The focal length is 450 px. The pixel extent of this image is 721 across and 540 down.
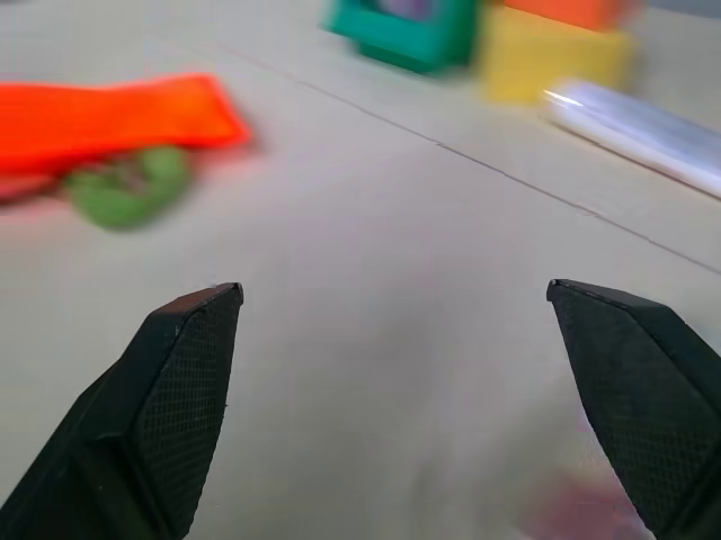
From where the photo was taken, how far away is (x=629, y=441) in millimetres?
73

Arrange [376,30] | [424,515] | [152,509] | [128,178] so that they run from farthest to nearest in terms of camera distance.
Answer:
[376,30]
[128,178]
[424,515]
[152,509]

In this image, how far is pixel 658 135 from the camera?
10.98 inches

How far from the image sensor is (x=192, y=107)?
30.9 cm

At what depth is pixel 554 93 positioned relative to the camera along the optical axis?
31.1cm

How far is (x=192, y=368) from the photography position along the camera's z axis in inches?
2.81

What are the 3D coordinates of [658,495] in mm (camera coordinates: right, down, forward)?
(45, 34, 66)

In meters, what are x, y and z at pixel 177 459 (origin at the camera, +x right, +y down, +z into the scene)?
(-0.026, 0.028, 0.066)

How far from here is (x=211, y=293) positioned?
9.0cm

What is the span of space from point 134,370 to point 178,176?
0.232m

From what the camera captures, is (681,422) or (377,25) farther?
(377,25)

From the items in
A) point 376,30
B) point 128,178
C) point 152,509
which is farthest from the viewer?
point 376,30

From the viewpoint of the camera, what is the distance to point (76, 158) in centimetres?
25.9

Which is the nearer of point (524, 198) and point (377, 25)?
point (524, 198)

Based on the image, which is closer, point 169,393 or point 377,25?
point 169,393

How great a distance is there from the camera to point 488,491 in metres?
0.145

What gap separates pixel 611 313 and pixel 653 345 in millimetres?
12

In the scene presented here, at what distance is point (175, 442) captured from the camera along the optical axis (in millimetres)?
65

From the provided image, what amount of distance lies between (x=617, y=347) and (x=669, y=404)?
14 millimetres

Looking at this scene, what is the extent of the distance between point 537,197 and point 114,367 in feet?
0.852

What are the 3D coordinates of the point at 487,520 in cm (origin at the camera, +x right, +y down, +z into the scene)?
(4.2, 8.0, 14.0)

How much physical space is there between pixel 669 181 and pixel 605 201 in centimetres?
5.0

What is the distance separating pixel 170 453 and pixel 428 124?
0.311m
